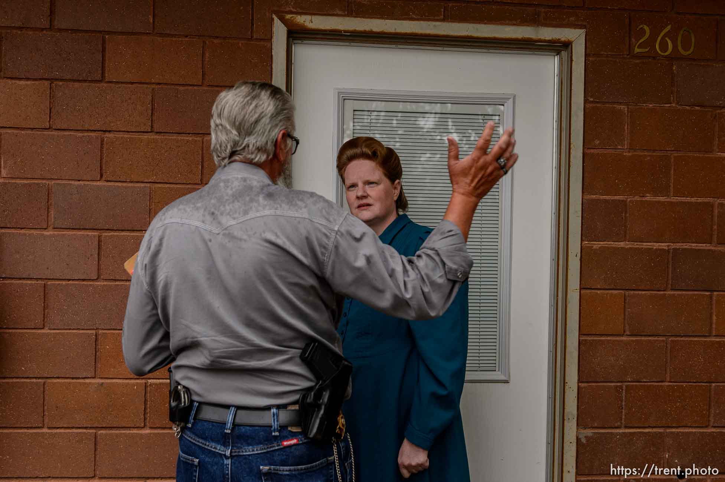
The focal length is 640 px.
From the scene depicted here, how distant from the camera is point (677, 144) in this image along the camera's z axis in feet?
8.82

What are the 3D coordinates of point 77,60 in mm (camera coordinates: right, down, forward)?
(-1107, -700, 2488)

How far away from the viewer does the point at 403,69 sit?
2656 millimetres

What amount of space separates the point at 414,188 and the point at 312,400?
1.38 metres

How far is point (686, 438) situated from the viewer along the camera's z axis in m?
2.72

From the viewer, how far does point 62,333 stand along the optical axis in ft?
8.20

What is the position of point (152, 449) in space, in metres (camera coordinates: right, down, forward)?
(-0.83, 0.83, 2.53)

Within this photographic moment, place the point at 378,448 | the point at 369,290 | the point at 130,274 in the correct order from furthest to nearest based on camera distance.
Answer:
1. the point at 130,274
2. the point at 378,448
3. the point at 369,290

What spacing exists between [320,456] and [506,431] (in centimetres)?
145

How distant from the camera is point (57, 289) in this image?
8.18ft

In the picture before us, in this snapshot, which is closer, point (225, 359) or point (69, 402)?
point (225, 359)

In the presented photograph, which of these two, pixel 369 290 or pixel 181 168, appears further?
pixel 181 168

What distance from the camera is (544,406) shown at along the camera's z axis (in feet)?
8.95

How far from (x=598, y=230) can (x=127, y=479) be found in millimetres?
2150

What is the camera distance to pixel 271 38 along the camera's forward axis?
8.30 feet

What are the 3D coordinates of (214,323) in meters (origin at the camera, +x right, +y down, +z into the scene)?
(-0.33, 0.18, 1.42)

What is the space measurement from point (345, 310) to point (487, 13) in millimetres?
1379

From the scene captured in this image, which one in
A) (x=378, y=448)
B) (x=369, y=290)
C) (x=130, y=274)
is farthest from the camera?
(x=130, y=274)

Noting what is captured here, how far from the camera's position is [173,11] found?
2.51 meters

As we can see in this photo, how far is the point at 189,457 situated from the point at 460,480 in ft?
3.03

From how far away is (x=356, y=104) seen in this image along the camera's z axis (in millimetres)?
2650

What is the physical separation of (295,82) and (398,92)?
424 millimetres
